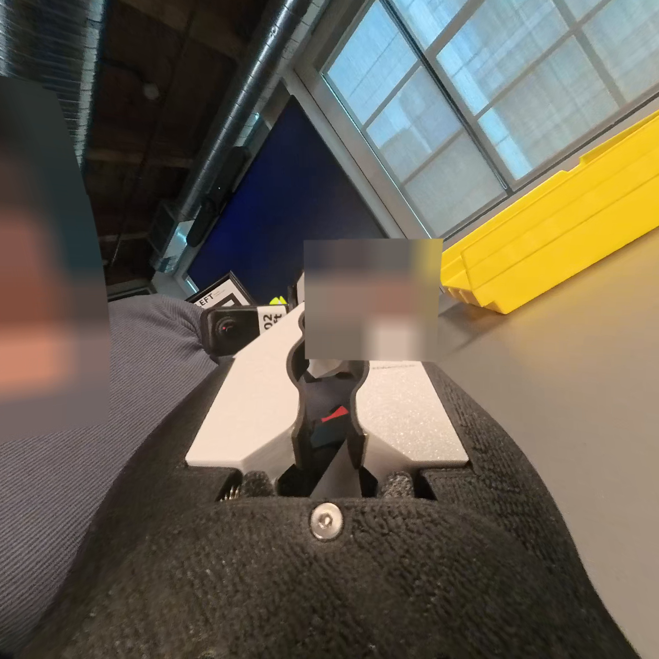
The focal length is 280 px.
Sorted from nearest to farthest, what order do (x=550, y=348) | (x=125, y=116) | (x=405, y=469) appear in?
(x=405, y=469) < (x=550, y=348) < (x=125, y=116)

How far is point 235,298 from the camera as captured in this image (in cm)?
102.7

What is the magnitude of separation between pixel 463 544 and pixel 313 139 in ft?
5.840

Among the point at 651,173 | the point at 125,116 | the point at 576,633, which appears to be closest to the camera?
the point at 576,633

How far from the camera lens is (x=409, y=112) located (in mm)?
2525

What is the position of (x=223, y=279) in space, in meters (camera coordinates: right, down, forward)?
(-0.392, -0.184, 1.024)

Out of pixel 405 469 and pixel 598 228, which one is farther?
pixel 598 228

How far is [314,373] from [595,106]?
3068 mm

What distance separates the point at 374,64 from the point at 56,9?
7.452 ft

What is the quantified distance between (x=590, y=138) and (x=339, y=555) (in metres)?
3.076

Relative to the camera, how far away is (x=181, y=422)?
0.073 m

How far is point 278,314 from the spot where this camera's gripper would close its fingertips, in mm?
134

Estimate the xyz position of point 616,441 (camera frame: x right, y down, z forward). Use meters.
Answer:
(0.141, 0.055, 0.135)

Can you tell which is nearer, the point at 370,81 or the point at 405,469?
the point at 405,469

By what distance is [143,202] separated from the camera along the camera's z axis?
342.4 centimetres

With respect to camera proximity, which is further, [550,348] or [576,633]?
[550,348]

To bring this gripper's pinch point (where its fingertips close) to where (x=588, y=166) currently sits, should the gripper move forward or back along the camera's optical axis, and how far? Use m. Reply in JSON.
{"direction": "forward", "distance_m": 0.143}

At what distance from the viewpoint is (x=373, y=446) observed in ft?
0.226

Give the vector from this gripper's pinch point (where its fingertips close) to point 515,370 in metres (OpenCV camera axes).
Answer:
(0.161, 0.049, 0.086)

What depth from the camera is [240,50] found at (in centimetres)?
244.4

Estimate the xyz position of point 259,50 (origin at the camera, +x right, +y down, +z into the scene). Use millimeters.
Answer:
(-543, -2168, 2149)

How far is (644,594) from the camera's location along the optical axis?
0.089 metres

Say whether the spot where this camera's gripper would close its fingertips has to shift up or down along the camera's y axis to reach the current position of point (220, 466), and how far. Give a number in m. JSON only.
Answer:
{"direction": "down", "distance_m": 0.045}

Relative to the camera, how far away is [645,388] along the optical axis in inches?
5.91

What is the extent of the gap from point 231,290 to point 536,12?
2919 millimetres

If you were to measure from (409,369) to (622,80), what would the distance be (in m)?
3.135

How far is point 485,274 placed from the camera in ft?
1.117
